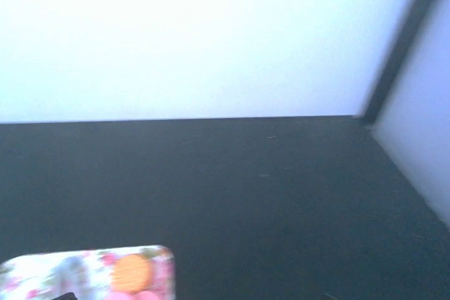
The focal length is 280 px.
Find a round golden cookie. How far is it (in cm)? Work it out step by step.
Position in the image: (131, 272)
Edge pixels: (111, 273), (152, 273)
Size in pixels = 152 - 111 = 41 px
Actual size ~ 4.9 cm
Distance = focal length * actual size / size in pixels = 280 * 4.9 / 41 = 33.5 cm
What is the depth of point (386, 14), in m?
0.473
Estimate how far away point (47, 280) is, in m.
0.338
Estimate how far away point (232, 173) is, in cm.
47.5
